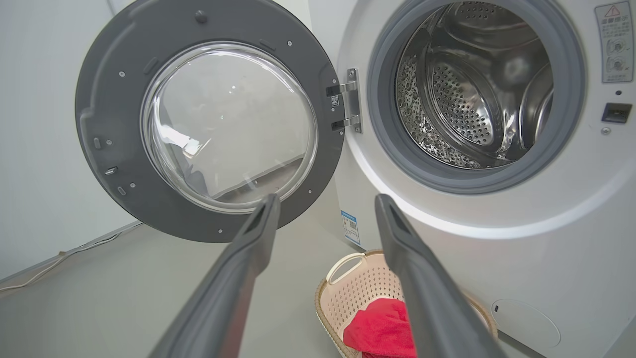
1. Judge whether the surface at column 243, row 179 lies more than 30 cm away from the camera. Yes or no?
Yes.
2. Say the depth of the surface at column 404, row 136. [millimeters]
The distance from the camera to the surface at column 404, row 136 is 506 mm.
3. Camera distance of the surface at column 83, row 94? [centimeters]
The depth of the surface at column 83, row 94 is 32.8 cm.
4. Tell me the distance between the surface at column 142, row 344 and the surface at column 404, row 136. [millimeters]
The direct distance between the surface at column 142, row 344 and the surface at column 404, row 136 works out to 793 mm.
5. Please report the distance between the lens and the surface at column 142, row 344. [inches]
The surface at column 142, row 344 has a depth from the camera of 23.1 in.
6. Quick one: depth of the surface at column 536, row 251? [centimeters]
The surface at column 536, row 251 sits 35.5 cm from the camera.
